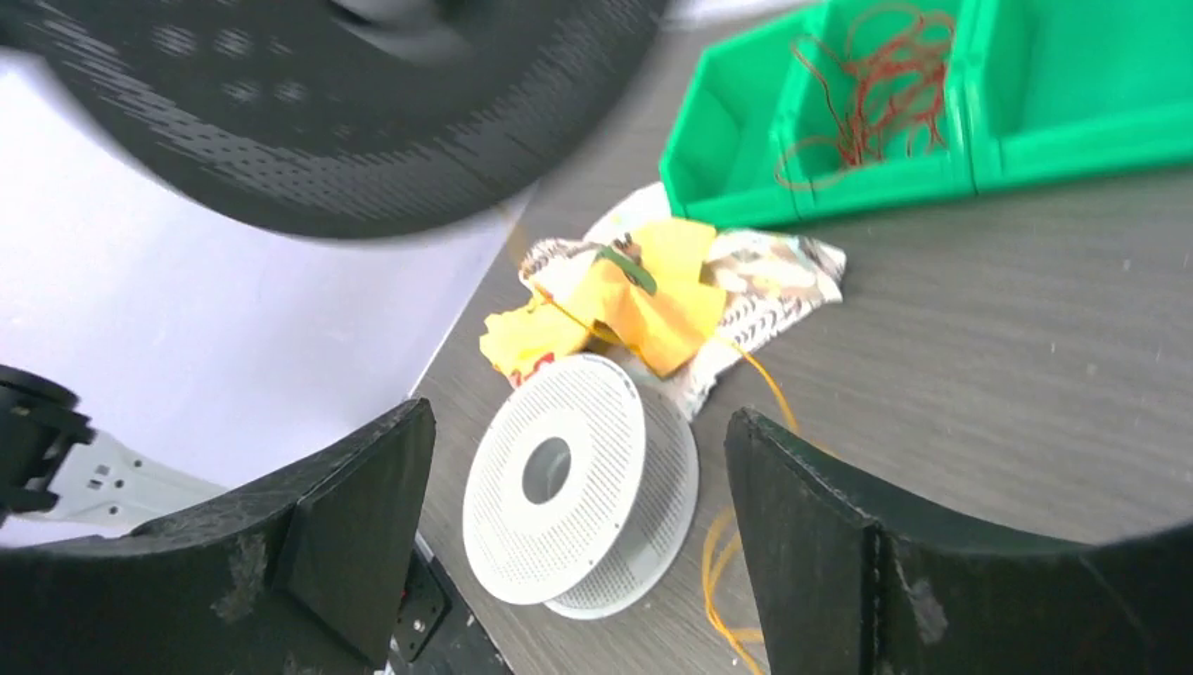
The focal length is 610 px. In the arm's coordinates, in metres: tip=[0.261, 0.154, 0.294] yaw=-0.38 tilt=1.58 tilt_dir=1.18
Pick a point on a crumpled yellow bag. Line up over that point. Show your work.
Crumpled yellow bag: pixel (661, 288)
Where the gripper would land: (924, 650)
Gap right in the picture ≈ -0.105 m
Gap up in the picture ≈ 0.304 m
Picture right, in the arm's axes = (cos(yaw), sin(yaw)) = (cos(-0.38), sin(-0.38)) = (0.929, -0.371)
Picture up, in the arm's axes = (-sin(yaw), cos(yaw)) = (0.371, 0.929)
Move = gap right · picture right + gap up · picture up = -0.105 · (0.929, -0.371) + 0.304 · (0.371, 0.929) = (0.015, 0.321) m
Target = tip + move = (0.261, 0.154) + (0.015, 0.321) = (0.276, 0.475) m
Length of the move = √(0.015² + 0.321²) = 0.321 m
Lined up to begin with (within 0.02 m)? 0.321 ≥ 0.02, so no
